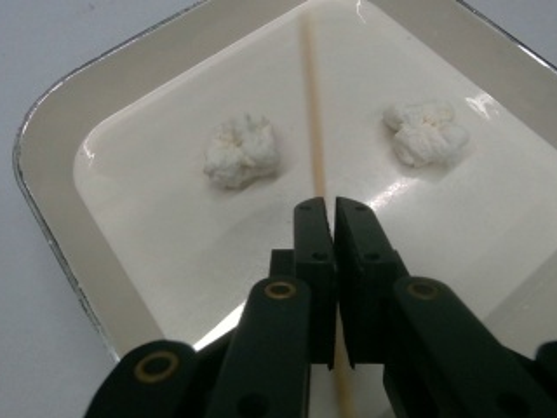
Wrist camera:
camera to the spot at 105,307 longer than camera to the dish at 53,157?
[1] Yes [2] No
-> [2]
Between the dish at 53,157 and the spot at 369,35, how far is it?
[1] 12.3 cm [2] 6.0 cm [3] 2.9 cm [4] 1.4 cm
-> [1]
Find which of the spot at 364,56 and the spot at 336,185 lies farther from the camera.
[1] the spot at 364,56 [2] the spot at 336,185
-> [1]
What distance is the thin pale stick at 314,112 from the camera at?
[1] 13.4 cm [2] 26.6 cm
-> [1]
